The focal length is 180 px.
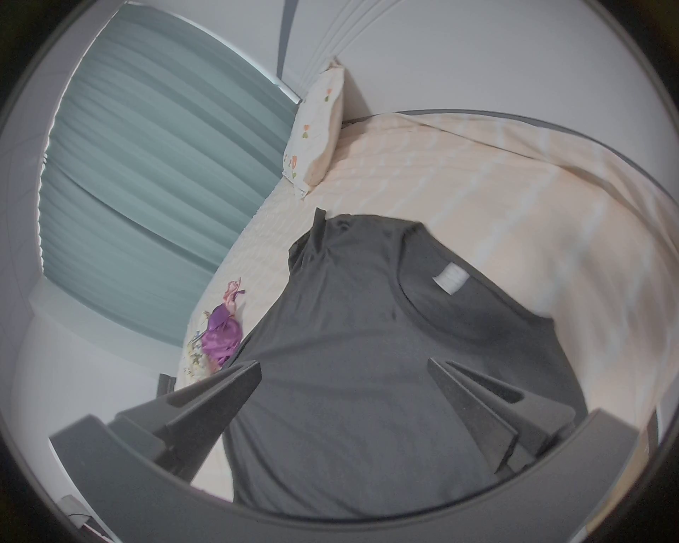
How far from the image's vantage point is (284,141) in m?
1.214

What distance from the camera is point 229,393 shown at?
0.202ft

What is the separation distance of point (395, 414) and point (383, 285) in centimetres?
14.1

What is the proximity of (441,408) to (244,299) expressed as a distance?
0.576 m

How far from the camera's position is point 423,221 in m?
0.228

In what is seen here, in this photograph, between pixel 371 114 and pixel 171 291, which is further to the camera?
pixel 171 291

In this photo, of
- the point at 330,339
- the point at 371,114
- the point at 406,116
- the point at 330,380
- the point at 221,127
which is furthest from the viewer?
the point at 221,127

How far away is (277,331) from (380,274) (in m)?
0.226

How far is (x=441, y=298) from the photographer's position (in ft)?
0.549

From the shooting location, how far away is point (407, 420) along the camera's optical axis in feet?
0.438

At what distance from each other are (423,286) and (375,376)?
0.109 metres

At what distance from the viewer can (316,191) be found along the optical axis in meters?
0.508

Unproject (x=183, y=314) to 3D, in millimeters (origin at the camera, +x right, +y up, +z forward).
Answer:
(-1846, -508, 1739)

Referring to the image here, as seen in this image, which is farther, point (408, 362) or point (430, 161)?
point (430, 161)

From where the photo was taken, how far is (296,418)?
21.8 centimetres

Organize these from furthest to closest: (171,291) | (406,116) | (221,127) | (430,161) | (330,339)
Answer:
(171,291) → (221,127) → (406,116) → (430,161) → (330,339)

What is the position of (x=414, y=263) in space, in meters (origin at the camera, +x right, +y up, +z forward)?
(0.088, 0.009, 0.204)

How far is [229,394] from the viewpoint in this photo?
0.201 ft

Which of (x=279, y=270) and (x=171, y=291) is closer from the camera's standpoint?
(x=279, y=270)

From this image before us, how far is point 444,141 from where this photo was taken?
26.2cm

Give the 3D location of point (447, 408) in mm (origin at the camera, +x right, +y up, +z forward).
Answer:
(92, -115, 118)

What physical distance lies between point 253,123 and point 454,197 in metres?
1.513

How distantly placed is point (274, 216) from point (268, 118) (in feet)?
3.326
